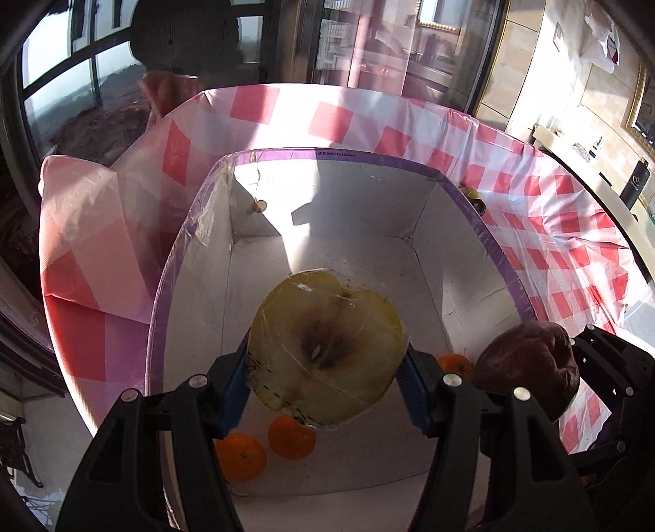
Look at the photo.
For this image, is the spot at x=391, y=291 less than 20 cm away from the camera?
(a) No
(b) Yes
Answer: (a)
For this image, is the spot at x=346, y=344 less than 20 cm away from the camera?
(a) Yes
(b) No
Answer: (a)
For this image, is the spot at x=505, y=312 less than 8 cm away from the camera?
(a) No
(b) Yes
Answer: (a)
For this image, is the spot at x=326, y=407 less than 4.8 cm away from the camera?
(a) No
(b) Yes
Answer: (a)
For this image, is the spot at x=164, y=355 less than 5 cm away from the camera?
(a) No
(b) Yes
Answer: (a)
